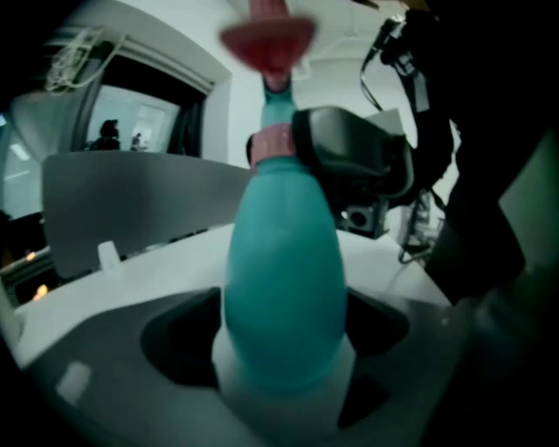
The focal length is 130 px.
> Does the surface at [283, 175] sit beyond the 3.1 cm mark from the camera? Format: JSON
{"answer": true}
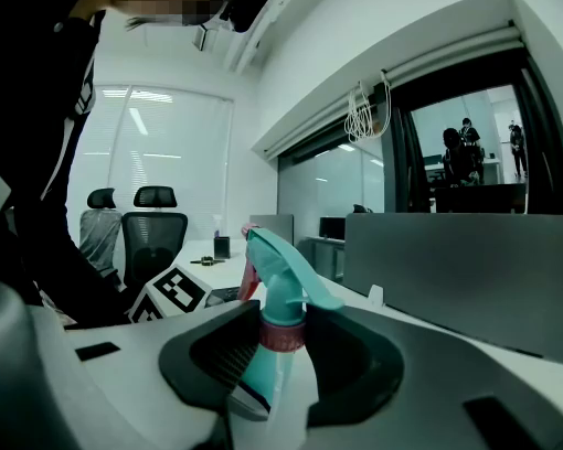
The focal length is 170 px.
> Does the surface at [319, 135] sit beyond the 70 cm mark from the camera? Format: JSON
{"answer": true}
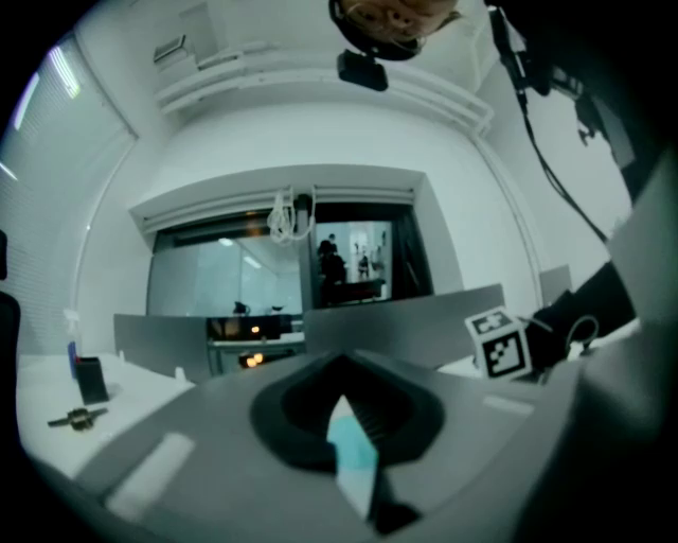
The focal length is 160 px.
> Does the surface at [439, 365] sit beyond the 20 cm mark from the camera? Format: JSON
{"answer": true}
